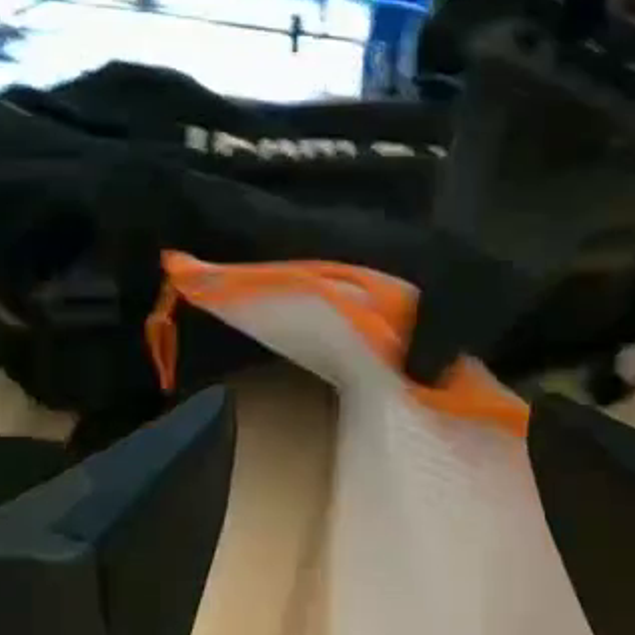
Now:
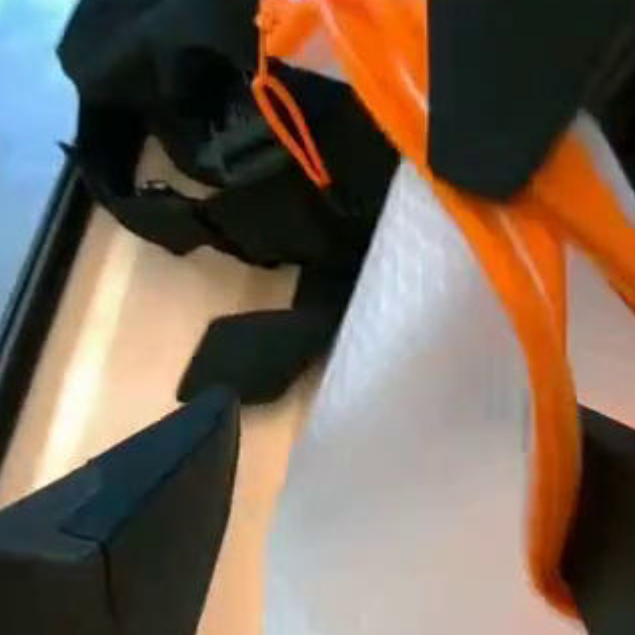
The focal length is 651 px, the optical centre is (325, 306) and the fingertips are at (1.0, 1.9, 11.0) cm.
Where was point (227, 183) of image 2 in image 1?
[49, 322]
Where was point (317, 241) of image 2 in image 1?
[102, 399]
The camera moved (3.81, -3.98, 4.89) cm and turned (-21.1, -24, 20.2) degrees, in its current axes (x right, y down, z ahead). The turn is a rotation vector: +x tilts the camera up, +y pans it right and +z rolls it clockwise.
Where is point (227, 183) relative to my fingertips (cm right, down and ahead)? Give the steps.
Match in image 1: (49, 322)
Lens distortion: small
With the camera's turn undone = (49, 322) rotated by (21.1, 24, -20.2) degrees = (309, 129)
Shift in x = 309 - 227 = 82 px
Pixels from centre = 309 - 325 = -16 px
Depth = (focal length * move right - pixels from centre * move ahead) / shift = (651 * 3.81 - (-16) * 4.89) / 82 = (2480.31 - (-78.24)) / 82 = 2558.55 / 82 = 31.2 cm
Right of the camera = (x - centre x) * depth / focal length = (227 - 325) * 31.2 / 651 = -4.7 cm
Down from the camera = (y - centre y) * depth / focal length = (183 - 306) * 31.2 / 651 = -5.9 cm
Offset = (right, down, depth) - fingertips = (-4.7, -5.9, 31.2) - (1.0, 1.9, 11.0) = (-5.7, -7.8, 20.2) cm
Between the fingers? no
